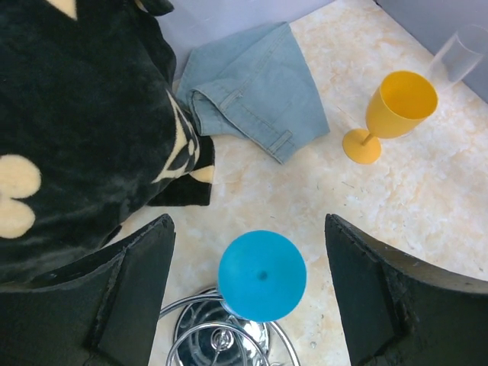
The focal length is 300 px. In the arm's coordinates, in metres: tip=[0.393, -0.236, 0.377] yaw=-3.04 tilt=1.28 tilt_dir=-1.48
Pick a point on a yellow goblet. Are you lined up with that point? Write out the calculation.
Yellow goblet: at (404, 101)
Going straight down, the gripper lands at: (246, 259)
Gap right in the picture ~ 0.242 m
Gap up in the picture ~ 0.254 m
Picture right, in the arm's axes = (cos(yaw), sin(yaw)) = (cos(-3.04), sin(-3.04)) = (-0.995, -0.101)
Picture up, in the arm's axes = (-sin(yaw), cos(yaw)) = (0.101, -0.995)
Move = gap right * picture right + gap up * picture up = 0.242 * (-0.995, -0.101) + 0.254 * (0.101, -0.995) = (-0.215, -0.277) m
Target = tip + move = (0.393, -0.236) + (-0.215, -0.277) = (0.178, -0.513) m
Length of the move = sqrt((-0.215)**2 + (-0.277)**2) = 0.351 m
Lined up (within 0.02 m)? 0.351 >= 0.02, so no
